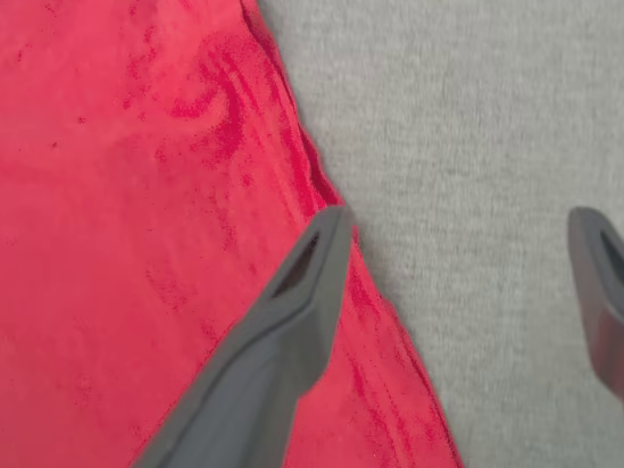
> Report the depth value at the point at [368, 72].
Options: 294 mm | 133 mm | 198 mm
198 mm
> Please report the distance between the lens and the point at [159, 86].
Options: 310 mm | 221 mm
221 mm
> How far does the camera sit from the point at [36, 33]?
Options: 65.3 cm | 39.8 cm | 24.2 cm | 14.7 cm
24.2 cm
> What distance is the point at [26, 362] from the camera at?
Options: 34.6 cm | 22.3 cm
22.3 cm
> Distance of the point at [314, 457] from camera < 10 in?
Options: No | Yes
Yes
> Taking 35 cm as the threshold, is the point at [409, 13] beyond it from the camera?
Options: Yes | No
No
